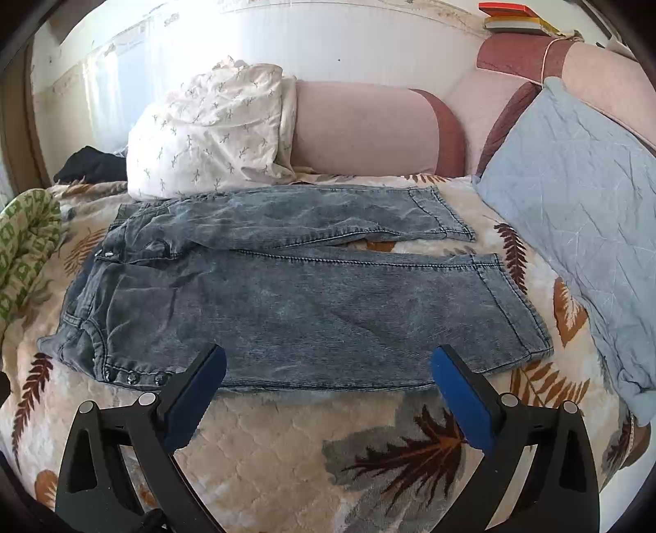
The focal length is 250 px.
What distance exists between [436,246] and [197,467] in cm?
38.0

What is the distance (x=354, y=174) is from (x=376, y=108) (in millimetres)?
173

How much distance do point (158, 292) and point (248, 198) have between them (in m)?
0.220

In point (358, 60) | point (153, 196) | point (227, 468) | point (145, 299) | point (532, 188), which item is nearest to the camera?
point (227, 468)

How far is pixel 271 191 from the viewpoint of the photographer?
0.420 metres

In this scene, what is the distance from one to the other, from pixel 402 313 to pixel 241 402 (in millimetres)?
173

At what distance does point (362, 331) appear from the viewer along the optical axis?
9.06 inches

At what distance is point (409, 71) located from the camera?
583 mm

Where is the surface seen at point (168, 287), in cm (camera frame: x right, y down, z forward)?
(-18.7, 1.6, 25.7)

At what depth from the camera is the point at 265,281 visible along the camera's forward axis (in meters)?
0.279

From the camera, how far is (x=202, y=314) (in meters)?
0.236

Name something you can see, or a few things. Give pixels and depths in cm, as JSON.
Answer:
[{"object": "bed", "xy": [286, 447], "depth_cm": 15.5}]

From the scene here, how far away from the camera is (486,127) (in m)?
0.472

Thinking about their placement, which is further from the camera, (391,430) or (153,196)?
(153,196)

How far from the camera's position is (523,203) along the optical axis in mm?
370

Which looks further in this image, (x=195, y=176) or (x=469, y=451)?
(x=195, y=176)

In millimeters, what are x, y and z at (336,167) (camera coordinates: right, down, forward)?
(23, -233, 518)

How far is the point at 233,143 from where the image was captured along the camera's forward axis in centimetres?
39.1
